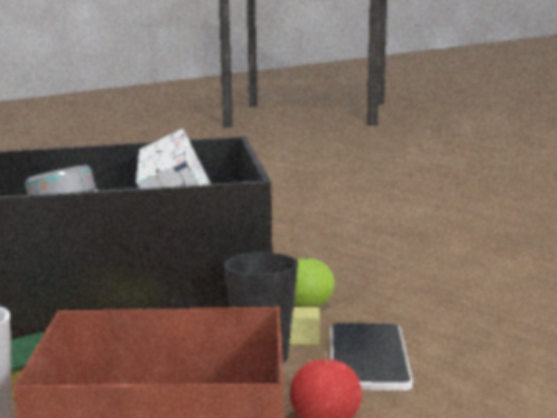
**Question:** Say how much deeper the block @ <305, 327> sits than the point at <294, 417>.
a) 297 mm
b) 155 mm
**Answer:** b)

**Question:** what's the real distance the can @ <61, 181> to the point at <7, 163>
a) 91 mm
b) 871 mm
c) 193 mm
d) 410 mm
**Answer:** c)

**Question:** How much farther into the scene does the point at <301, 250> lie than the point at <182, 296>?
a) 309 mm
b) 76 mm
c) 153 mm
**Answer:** a)

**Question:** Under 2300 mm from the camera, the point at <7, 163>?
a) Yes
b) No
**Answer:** a)

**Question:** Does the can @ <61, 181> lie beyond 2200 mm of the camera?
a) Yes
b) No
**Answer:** b)

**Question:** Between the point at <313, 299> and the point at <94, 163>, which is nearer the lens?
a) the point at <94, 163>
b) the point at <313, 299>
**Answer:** b)

